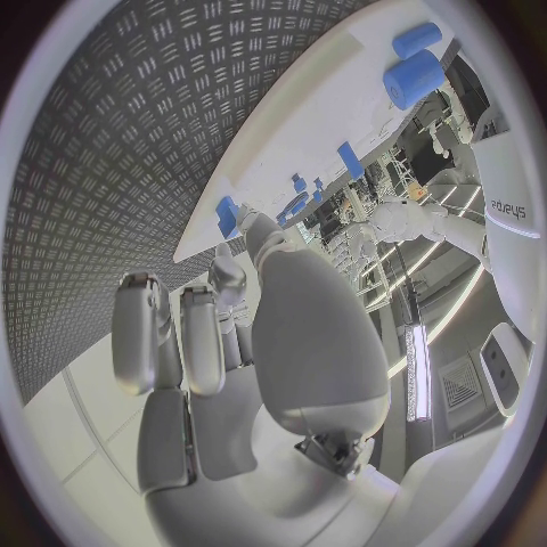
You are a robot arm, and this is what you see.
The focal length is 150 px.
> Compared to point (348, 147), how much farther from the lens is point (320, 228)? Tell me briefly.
Point (320, 228) is farther by 74.8 inches.
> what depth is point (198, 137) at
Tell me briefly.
2.6 inches.
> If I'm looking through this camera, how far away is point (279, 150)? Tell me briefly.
Somewhere near 3.7 inches.
